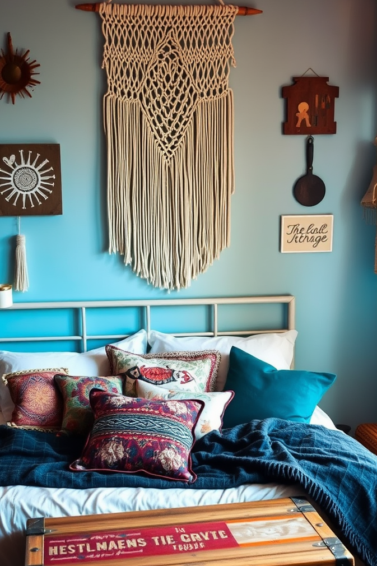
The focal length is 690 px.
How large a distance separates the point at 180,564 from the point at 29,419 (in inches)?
42.0

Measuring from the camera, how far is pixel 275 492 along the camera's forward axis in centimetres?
237

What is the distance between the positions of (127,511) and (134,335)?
3.78 feet

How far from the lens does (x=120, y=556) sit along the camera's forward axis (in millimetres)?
2002

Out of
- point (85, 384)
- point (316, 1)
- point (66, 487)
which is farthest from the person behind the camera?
point (316, 1)

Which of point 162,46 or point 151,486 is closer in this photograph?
point 151,486

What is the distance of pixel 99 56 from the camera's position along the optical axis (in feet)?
10.6

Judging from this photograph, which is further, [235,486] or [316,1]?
[316,1]

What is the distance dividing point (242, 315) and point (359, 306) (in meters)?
0.60

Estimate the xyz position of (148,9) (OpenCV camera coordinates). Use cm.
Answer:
(-18, -123, 318)

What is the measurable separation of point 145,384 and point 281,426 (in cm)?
57

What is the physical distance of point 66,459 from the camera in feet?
8.24

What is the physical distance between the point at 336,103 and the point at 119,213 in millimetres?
1176

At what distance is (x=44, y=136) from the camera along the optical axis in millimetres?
3223

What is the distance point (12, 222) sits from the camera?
3247mm

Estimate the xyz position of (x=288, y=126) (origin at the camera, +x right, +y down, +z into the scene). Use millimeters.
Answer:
(477, -746, 3367)

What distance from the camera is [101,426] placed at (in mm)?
2493

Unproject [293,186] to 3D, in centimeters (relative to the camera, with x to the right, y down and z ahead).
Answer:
(51, -47, 342)

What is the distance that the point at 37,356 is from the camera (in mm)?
3137

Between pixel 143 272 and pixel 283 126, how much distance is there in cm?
97

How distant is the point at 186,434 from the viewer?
251 centimetres

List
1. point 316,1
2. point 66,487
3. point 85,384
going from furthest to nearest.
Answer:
point 316,1, point 85,384, point 66,487
